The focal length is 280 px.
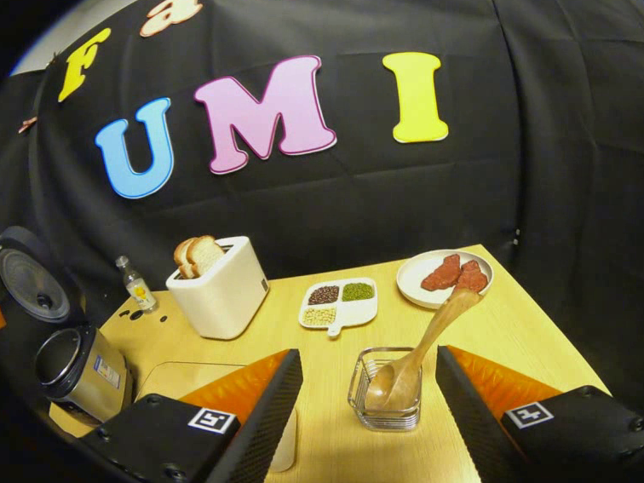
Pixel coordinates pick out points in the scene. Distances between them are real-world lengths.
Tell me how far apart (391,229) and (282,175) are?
0.357 meters

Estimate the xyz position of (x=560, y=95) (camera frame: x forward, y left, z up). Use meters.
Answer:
(0.443, -0.661, 0.482)

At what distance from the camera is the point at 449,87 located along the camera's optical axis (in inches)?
23.68

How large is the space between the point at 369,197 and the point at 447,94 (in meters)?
0.418

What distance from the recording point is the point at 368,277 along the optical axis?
2.085 ft

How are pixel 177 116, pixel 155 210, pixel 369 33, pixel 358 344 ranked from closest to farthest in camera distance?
1. pixel 358 344
2. pixel 369 33
3. pixel 177 116
4. pixel 155 210

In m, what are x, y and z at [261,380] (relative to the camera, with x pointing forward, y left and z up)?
(0.111, 0.031, -0.073)

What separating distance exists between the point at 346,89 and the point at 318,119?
12.3 centimetres

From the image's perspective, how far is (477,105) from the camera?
617 millimetres

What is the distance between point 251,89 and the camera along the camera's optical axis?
614mm

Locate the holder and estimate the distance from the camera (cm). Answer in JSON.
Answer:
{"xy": [388, 392], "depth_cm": 24.6}

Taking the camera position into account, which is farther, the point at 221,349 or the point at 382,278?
the point at 382,278

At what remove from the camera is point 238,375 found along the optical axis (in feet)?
0.375

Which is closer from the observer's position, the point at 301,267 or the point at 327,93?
the point at 327,93

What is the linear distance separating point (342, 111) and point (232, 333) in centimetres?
65.6

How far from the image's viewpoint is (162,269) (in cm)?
82.9

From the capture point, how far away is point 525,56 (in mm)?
476

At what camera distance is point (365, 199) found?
743 millimetres
